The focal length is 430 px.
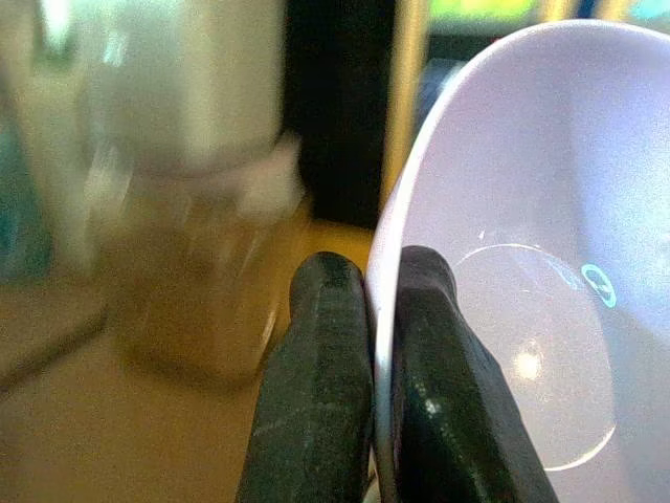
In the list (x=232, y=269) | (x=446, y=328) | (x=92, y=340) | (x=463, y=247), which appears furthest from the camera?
(x=92, y=340)

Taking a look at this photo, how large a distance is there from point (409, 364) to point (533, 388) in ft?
0.310

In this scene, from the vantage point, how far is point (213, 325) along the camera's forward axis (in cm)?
24.6

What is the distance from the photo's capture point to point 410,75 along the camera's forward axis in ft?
0.954

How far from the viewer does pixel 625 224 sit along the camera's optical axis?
0.142m

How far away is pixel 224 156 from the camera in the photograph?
0.748 feet

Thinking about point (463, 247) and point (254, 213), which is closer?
point (463, 247)

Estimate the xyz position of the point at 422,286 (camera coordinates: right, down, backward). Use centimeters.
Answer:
(1.4, 0.6, -7.3)

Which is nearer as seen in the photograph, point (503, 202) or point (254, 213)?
point (503, 202)

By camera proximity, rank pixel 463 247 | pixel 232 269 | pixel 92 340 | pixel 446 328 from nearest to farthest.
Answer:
pixel 446 328
pixel 463 247
pixel 232 269
pixel 92 340

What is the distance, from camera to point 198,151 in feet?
0.705

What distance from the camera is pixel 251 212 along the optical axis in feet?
0.772

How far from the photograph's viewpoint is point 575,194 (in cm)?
14.1

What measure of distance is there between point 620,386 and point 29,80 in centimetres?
42.9

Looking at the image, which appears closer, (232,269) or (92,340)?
(232,269)

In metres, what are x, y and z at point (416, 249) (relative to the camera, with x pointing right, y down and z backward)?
(0.016, 0.000, -0.092)

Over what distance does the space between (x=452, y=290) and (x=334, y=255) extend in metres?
0.025

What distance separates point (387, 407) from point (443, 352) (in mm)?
12

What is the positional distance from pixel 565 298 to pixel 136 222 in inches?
8.38

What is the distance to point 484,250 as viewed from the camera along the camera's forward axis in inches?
5.39

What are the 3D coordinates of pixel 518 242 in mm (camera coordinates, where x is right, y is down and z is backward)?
(60, -3, -142)

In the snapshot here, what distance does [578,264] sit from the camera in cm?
14.7

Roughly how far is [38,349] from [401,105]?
0.307m
